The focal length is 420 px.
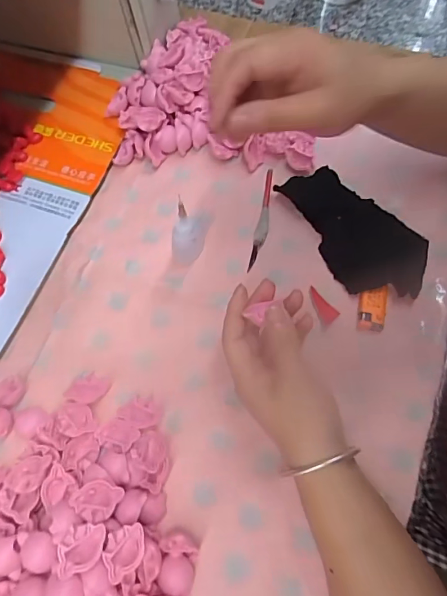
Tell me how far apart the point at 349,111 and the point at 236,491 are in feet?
0.971

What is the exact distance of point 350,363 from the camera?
1.207ft

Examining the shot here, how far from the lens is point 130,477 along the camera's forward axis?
338 millimetres

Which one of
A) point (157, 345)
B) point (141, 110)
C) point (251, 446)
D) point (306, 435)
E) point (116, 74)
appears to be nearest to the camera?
point (306, 435)

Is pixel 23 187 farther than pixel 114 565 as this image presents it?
Yes

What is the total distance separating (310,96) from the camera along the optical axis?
0.260 meters

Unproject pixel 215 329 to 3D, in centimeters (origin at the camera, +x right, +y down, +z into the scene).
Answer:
(-0.8, 2.9, 39.3)

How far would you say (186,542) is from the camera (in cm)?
31.7

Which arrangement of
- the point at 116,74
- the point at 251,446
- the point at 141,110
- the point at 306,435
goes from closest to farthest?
the point at 306,435
the point at 251,446
the point at 141,110
the point at 116,74

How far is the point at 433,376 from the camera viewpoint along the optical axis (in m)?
0.363

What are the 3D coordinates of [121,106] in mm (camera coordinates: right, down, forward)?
(-113, -212, 462)

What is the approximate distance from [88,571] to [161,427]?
11.2 cm

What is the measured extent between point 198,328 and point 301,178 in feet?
0.633

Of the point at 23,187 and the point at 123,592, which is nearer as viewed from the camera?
the point at 123,592

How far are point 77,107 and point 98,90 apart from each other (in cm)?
3.3

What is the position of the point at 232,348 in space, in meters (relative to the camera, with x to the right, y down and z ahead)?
(0.007, 0.037, 0.313)

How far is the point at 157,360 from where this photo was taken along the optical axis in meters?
0.390

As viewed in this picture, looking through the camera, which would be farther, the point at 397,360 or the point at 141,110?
the point at 141,110

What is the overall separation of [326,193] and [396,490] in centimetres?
28.1

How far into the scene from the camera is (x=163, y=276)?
0.418 metres

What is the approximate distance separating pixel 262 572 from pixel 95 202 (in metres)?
0.377

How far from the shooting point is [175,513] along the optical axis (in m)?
0.342

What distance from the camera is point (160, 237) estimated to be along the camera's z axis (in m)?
0.433
